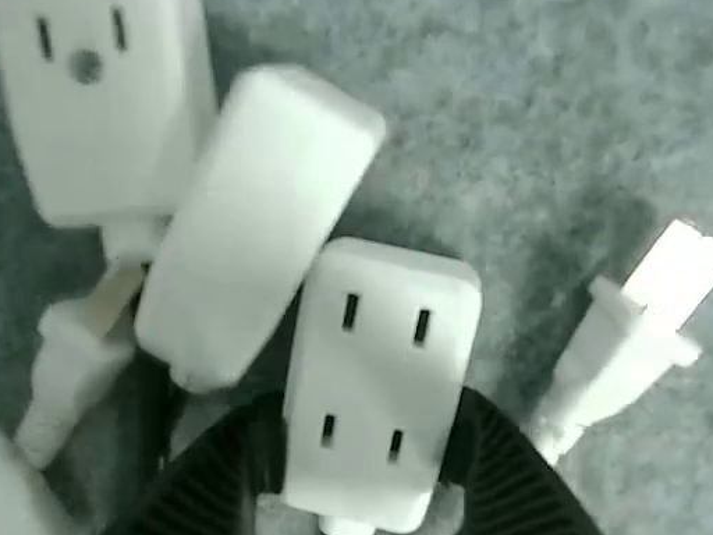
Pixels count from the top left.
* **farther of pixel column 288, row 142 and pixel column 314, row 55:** pixel column 314, row 55
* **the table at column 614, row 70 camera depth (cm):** 11.1
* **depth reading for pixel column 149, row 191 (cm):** 10.2
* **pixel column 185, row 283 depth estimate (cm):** 10.2
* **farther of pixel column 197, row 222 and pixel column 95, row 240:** pixel column 95, row 240
